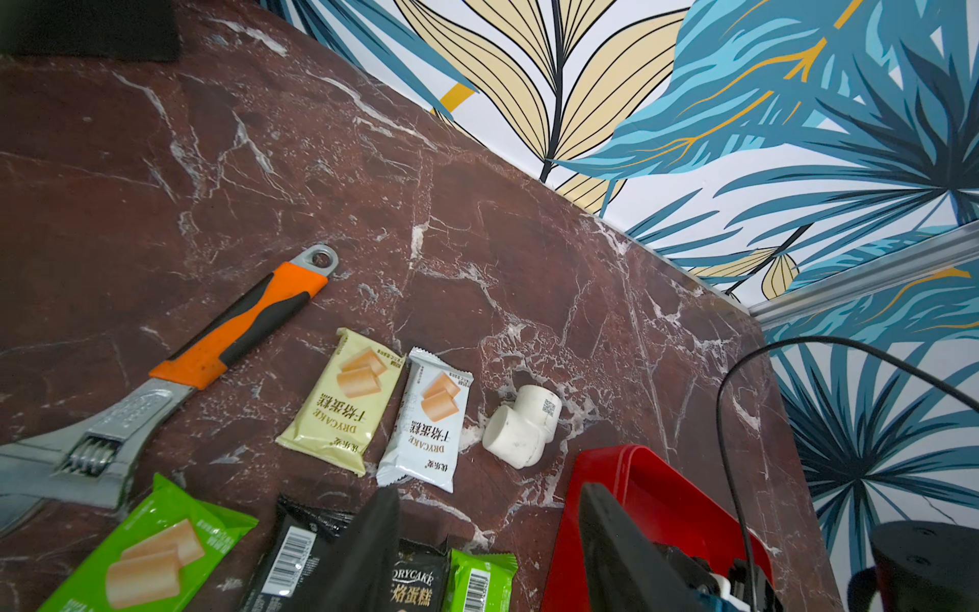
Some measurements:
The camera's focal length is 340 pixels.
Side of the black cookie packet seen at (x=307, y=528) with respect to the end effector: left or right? Easy: left.
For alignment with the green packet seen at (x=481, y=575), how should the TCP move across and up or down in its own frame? The gripper should go 0.5 cm left and 15.8 cm down.
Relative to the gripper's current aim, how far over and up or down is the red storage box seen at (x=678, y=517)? Shift 19.1 cm right and 24.6 cm down.
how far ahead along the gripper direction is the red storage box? 15.4 cm or so.
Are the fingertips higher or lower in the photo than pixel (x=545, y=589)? The fingertips are higher in the photo.
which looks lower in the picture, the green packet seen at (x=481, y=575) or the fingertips In the picture, the green packet seen at (x=481, y=575) appears lower than the fingertips.
